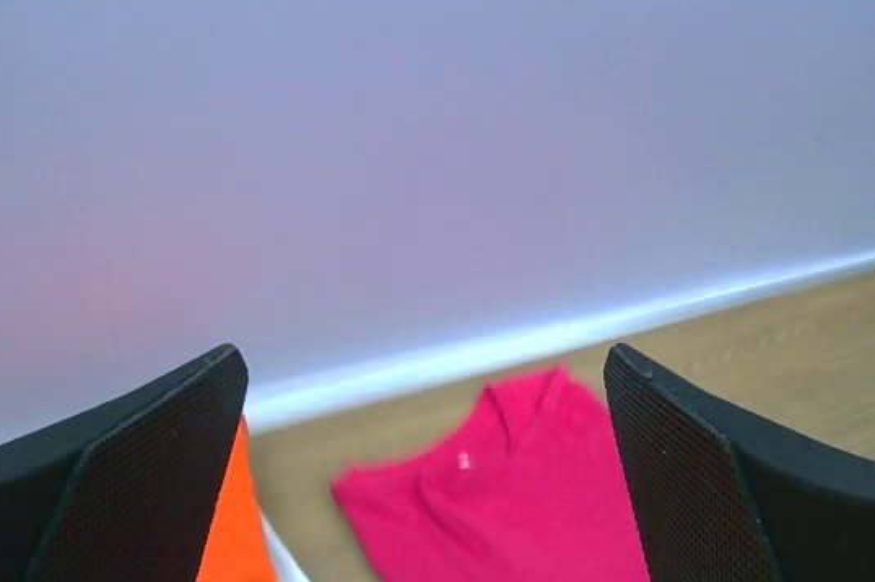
- Give the lateral move that would center the gripper on the pink-red cloth at (x=500, y=538). I need it in centimeters. Answer in a sentence.
- Taken left-right from the claw, the pink-red cloth at (x=500, y=538) is located 4.7cm to the right.
- Approach-axis distance from fingertips to the pink-red cloth at (x=500, y=538), please. I need it in centimeters. Answer in a sentence.
- In the gripper's forward direction, the gap from the tips to the pink-red cloth at (x=500, y=538) measures 8.1cm.
